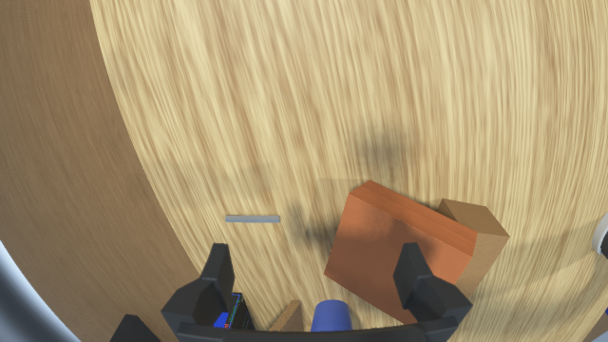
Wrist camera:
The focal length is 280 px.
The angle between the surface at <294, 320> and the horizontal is 66°.
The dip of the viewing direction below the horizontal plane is 64°.
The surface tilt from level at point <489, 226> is 90°.
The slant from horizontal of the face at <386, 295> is 34°.
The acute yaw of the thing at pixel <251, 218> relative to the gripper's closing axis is 5°.
